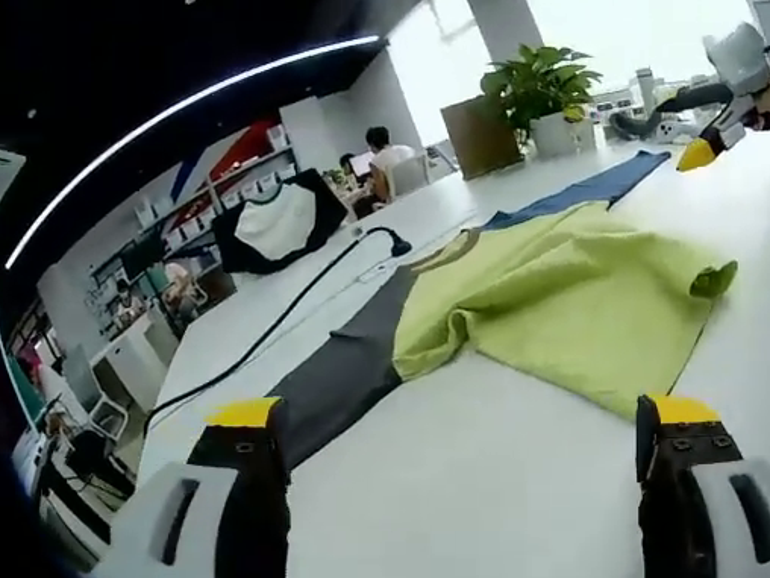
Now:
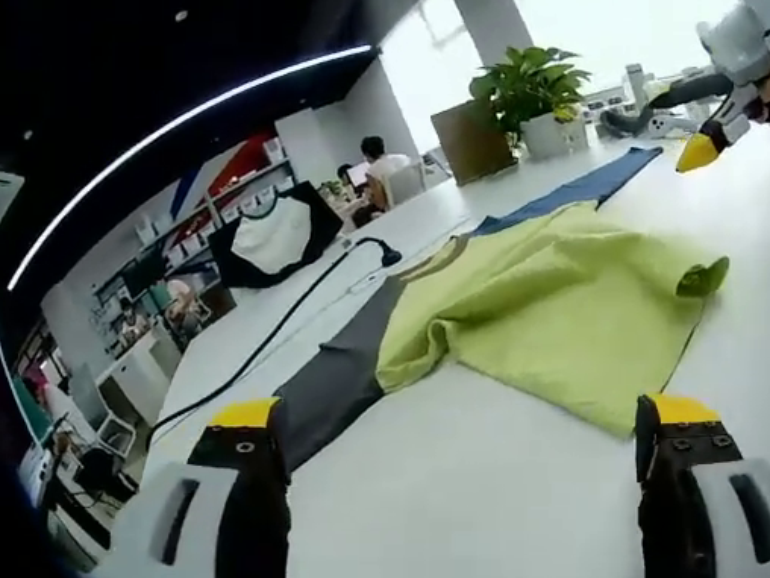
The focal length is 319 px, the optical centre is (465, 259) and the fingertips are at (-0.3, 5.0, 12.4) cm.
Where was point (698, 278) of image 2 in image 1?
[708, 279]
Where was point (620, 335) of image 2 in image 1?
[634, 330]
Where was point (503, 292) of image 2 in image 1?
[522, 284]
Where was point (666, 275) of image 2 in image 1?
[680, 275]
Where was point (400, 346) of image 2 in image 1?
[418, 335]
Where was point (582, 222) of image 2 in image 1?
[596, 221]
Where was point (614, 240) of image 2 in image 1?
[629, 240]
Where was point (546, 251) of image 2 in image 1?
[563, 247]
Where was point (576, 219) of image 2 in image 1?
[590, 218]
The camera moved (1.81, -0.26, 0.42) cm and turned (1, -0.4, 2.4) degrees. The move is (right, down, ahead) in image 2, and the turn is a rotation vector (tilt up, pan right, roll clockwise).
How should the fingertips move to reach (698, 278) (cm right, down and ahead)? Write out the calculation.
Match in image 1: (708, 279)
Lens distortion: too large to triangulate
Estimated depth ≈ 17.0 cm
Right of the camera ≈ 15.4 cm
Down from the camera ≈ 1.2 cm
Offset = (right, down, depth) - fingertips = (15.4, 1.2, 17.0) - (-0.3, 5.0, 12.4) = (15.7, -3.8, 4.6) cm
Is that point where the fingertips would close? no
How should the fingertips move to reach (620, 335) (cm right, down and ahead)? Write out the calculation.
Match in image 1: (634, 330)
Lens distortion: too large to triangulate
Estimated depth ≈ 18.0 cm
Right of the camera ≈ 9.7 cm
Down from the camera ≈ 4.8 cm
Offset = (right, down, depth) - fingertips = (9.7, 4.8, 18.0) - (-0.3, 5.0, 12.4) = (10.0, -0.2, 5.6) cm
Is that point where the fingertips would close? no
